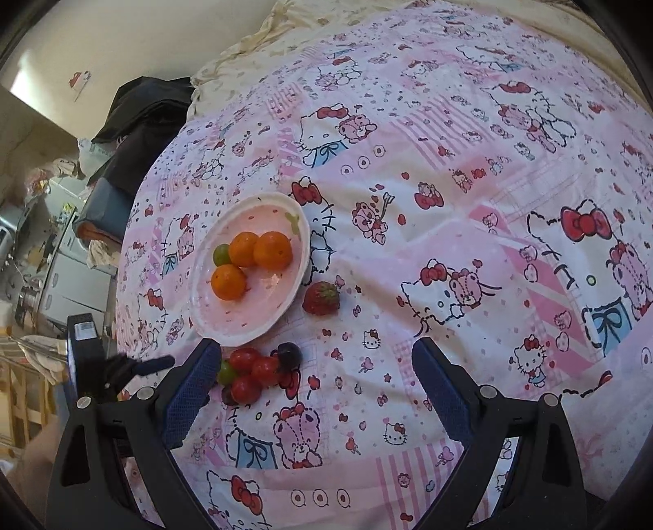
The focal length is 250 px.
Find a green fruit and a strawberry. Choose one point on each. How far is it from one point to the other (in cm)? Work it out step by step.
Green fruit: pixel (220, 255), depth ~ 31.7 cm
Strawberry: pixel (320, 299), depth ~ 21.7 cm
Offset across the image ~ 13.8 cm
Depth offset = 31.7 - 21.7 = 10.0 cm
Distance = sqrt(offset across the image**2 + depth offset**2) = sqrt(13.8**2 + 10.0**2) = 17.0 cm
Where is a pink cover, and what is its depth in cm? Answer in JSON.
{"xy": [468, 172], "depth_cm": 18.9}
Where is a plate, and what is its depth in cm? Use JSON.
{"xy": [236, 323], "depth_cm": 28.5}
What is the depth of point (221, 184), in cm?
41.3
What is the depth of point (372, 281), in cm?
20.7
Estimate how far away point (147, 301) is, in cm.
38.3
